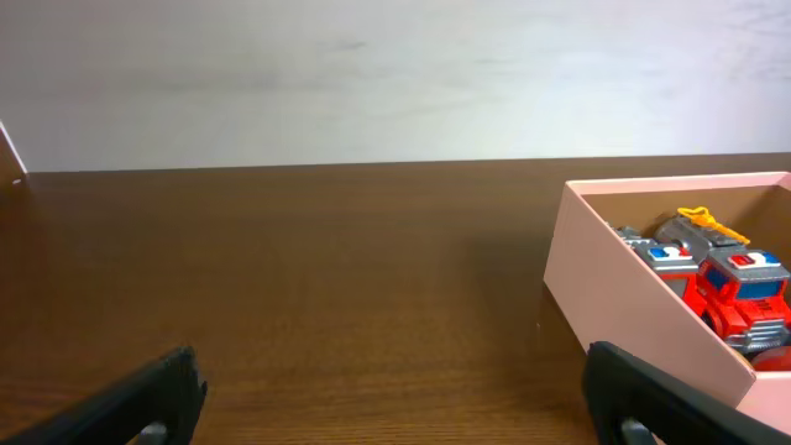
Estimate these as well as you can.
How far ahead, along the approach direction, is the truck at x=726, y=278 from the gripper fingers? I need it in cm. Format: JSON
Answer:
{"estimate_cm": 16.1}
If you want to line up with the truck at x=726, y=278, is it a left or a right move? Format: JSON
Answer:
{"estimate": "right"}
